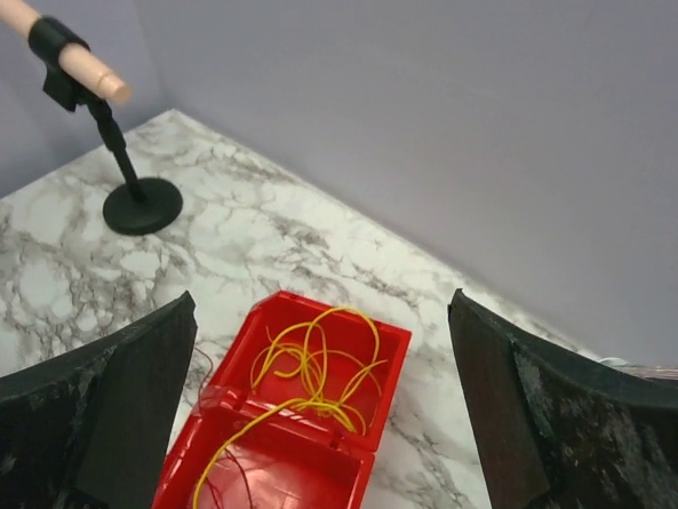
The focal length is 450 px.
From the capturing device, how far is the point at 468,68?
408mm

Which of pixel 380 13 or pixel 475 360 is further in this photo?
pixel 380 13

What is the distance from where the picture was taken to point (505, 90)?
39.8 cm

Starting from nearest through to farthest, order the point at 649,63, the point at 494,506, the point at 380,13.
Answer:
the point at 494,506, the point at 649,63, the point at 380,13

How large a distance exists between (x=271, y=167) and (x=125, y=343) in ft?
2.069

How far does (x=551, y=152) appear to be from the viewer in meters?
0.405

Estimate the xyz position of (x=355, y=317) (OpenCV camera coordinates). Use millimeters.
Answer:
(16, 63, 448)

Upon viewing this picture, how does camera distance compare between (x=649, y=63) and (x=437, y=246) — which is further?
(x=437, y=246)

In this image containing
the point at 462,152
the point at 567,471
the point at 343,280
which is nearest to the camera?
the point at 567,471

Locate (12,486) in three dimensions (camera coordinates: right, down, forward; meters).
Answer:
(-0.050, 0.035, 0.068)

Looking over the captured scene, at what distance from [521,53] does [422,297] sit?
0.965 ft

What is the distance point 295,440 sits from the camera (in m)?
0.388

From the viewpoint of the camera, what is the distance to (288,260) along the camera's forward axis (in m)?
0.591

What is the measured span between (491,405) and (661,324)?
1.412 feet

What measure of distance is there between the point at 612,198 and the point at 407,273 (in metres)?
0.253

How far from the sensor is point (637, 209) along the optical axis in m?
0.384

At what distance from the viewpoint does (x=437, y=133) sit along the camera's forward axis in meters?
0.477

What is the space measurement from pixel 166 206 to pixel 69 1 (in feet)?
1.076

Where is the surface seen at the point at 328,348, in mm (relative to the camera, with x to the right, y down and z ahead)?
(-11, 104, 498)

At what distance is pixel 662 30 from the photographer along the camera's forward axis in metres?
0.299

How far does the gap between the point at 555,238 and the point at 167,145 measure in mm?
605

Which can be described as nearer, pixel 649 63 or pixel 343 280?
pixel 649 63

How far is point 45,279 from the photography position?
0.567 m
